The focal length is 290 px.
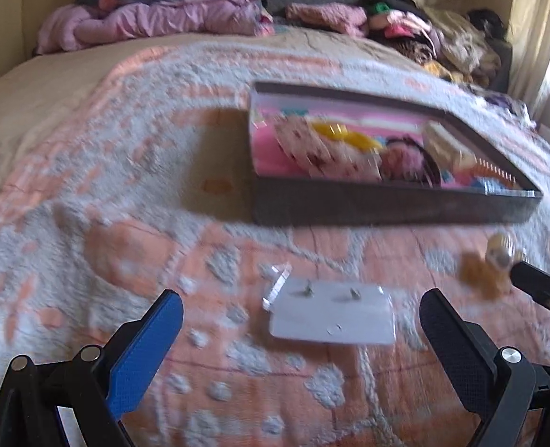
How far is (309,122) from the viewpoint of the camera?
25.4 centimetres

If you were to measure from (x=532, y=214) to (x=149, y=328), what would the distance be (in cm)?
37.5

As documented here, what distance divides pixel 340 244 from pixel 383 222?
0.04 meters

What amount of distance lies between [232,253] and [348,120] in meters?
0.27

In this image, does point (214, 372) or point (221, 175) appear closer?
point (214, 372)

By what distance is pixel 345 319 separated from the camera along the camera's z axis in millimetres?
141

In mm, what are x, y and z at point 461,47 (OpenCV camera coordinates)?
(1089, -1053, 1238)

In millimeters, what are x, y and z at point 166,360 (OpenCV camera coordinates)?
(-53, 65, 122)

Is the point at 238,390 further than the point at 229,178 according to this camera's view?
No

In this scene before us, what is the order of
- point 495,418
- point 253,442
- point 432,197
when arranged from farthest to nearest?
1. point 432,197
2. point 253,442
3. point 495,418

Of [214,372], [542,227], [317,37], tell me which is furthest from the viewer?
[317,37]

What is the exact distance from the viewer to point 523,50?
107.0cm

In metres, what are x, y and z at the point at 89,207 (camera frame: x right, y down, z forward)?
(-0.129, -0.010, 0.173)

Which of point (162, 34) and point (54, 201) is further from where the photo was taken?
point (162, 34)

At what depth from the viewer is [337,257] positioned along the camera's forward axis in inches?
7.12

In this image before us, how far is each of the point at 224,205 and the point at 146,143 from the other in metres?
0.13

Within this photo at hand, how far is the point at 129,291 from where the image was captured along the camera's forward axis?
14.4cm

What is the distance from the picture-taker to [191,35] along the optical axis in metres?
1.00

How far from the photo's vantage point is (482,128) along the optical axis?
17.99 inches

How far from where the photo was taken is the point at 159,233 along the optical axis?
17.0 cm

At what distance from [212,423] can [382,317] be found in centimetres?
10.0

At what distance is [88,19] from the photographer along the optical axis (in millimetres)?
902

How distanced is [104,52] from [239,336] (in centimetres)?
109.8
